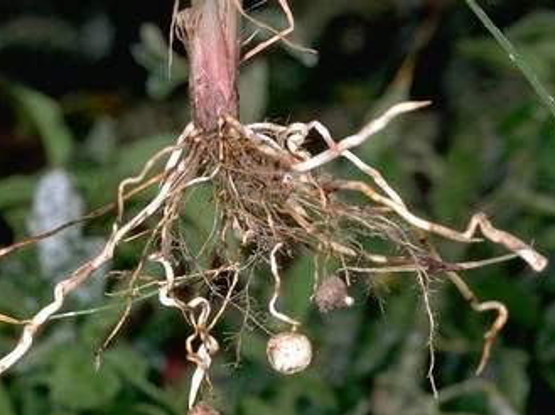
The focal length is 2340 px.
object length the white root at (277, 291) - 1.7 cm
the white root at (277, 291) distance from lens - 48.6 cm
